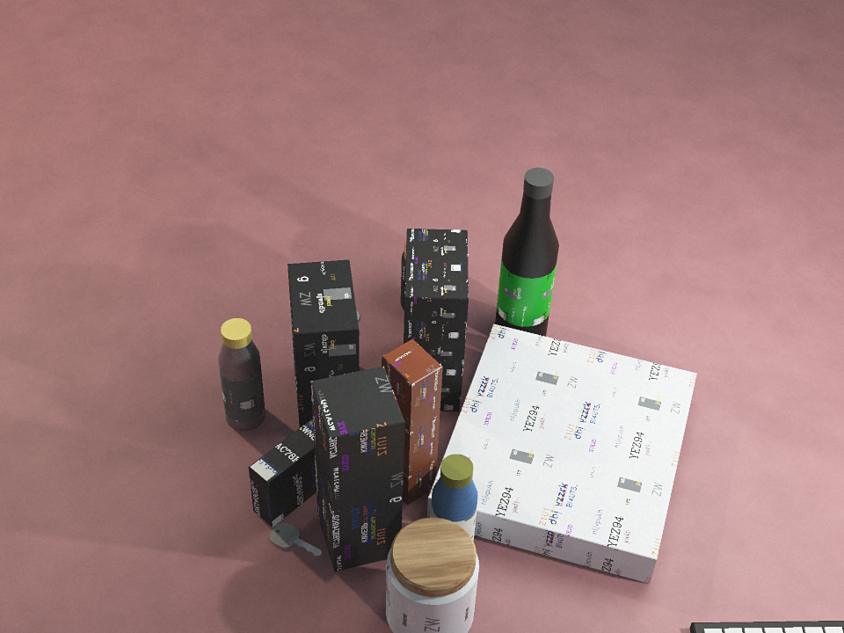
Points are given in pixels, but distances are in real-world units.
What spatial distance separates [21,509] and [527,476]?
0.509 metres

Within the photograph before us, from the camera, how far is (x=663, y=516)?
4.111 feet

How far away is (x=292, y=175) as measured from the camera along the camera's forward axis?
65.32 inches

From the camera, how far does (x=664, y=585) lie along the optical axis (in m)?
1.249

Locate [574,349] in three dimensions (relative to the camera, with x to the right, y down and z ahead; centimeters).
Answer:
(16.7, 3.6, 140.3)

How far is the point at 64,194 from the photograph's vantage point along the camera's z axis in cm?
162.0

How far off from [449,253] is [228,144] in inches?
19.99

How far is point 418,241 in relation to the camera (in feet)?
4.339

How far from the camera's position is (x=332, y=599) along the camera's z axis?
1.229 meters

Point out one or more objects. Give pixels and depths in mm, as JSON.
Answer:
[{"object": "box", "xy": [322, 326], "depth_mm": 1258}]

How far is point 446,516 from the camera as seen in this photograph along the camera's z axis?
1.192 m

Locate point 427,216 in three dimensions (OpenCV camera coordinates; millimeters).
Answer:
(7, -125, 1611)

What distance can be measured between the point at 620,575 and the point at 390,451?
28.4 cm

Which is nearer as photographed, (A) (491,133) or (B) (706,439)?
(B) (706,439)

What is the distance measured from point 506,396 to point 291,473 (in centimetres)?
24.9

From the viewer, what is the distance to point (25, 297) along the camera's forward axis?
149.4 centimetres

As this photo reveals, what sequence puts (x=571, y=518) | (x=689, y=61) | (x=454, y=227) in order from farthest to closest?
(x=689, y=61) → (x=454, y=227) → (x=571, y=518)

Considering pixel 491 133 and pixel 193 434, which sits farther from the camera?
pixel 491 133
